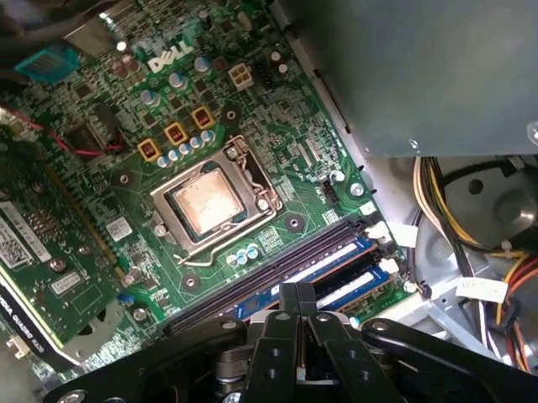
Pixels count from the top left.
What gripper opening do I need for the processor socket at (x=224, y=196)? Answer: 7.0 centimetres
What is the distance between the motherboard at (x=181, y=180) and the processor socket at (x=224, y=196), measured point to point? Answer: 2.7 centimetres
